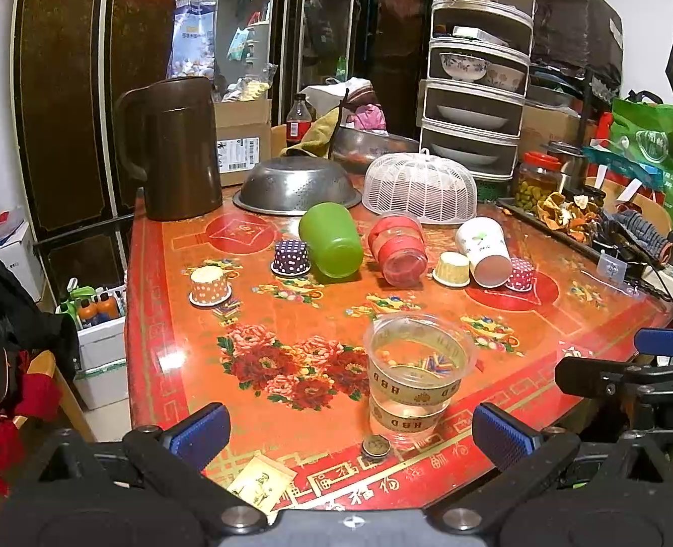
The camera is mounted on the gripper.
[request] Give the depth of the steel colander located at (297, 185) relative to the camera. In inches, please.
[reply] 26.1
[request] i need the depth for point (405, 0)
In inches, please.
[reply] 49.7
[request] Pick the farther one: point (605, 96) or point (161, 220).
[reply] point (605, 96)
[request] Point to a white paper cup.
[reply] (483, 251)
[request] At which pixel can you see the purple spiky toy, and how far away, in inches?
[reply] no purple spiky toy in this image
